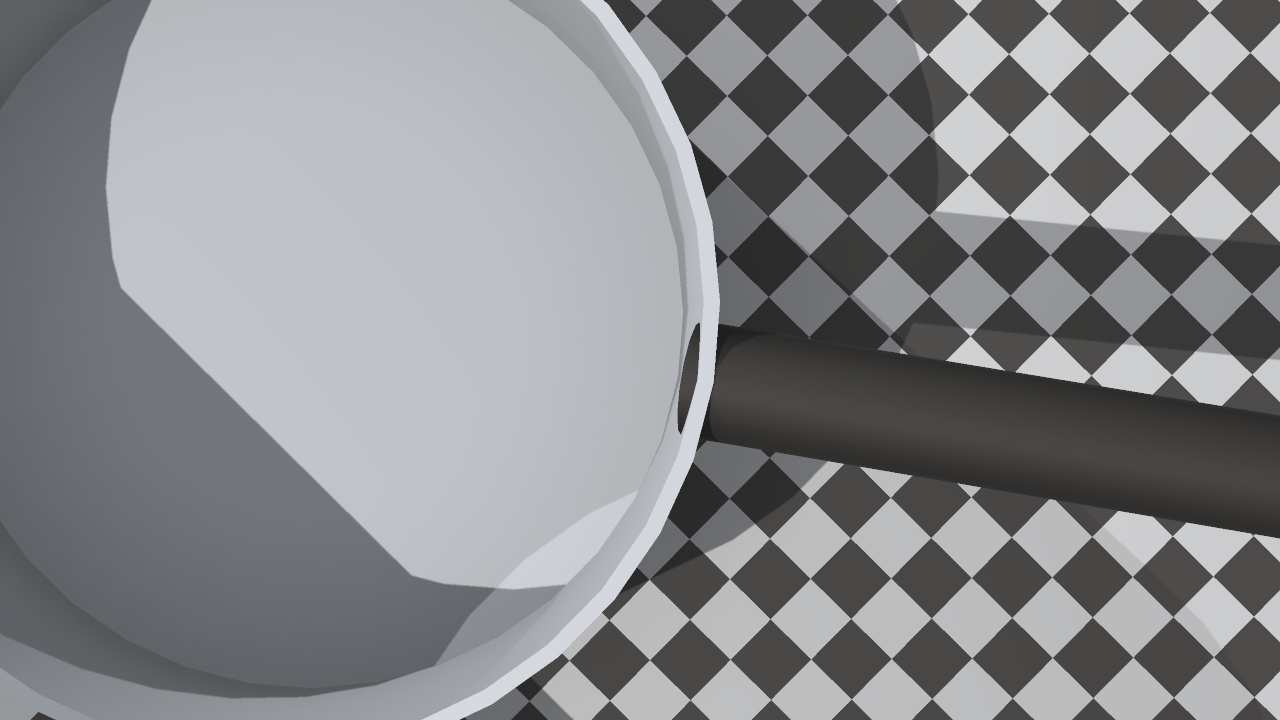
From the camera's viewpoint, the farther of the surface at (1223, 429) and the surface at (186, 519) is the surface at (186, 519).
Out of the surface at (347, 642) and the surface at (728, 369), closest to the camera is the surface at (728, 369).
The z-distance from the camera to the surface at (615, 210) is 26 inches.
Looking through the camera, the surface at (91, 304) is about 26 inches away.
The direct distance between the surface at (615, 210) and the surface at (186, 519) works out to 4 inches.
